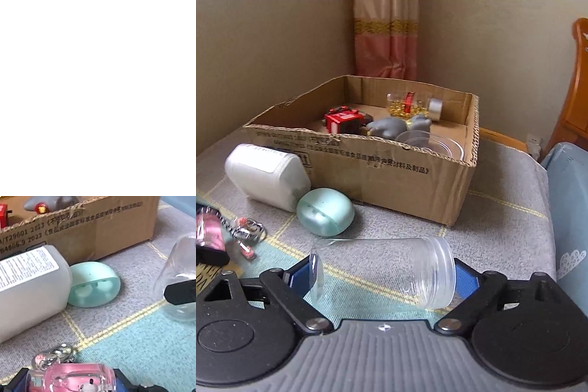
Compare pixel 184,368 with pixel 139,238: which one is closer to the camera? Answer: Pixel 184,368 sits closer.
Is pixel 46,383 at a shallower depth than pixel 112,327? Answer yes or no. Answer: Yes.
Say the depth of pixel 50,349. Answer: I'd say 20.1 cm.
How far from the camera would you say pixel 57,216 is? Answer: I'd estimate 20.5 cm.
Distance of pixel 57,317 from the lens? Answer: Close to 22.5 cm.
